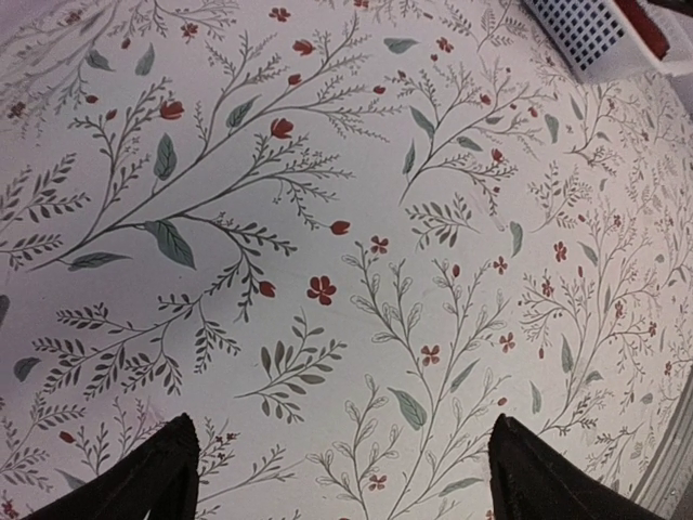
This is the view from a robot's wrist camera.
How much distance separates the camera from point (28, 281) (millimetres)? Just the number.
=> 166
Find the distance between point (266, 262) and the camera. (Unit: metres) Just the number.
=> 0.206
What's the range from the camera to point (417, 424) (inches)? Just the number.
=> 8.2
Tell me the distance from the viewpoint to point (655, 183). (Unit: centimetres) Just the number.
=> 33.6
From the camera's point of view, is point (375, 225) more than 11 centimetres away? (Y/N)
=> Y.
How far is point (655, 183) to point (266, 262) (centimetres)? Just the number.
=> 45.6
